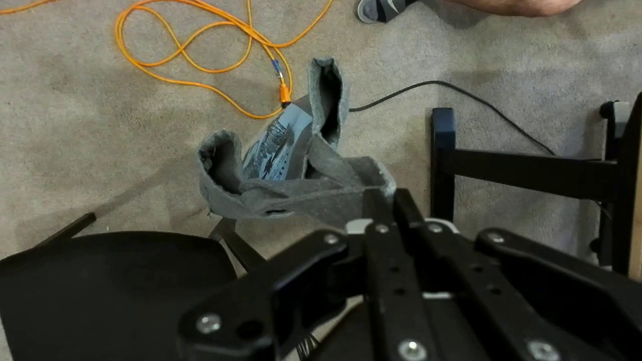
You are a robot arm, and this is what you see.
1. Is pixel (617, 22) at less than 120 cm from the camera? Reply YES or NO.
NO
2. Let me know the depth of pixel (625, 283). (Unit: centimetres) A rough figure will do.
10 cm
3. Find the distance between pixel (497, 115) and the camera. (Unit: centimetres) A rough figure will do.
139 cm
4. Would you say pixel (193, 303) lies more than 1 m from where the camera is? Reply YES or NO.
NO
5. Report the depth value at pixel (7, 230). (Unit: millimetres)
1081 mm
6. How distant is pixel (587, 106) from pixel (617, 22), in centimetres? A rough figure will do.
35 cm
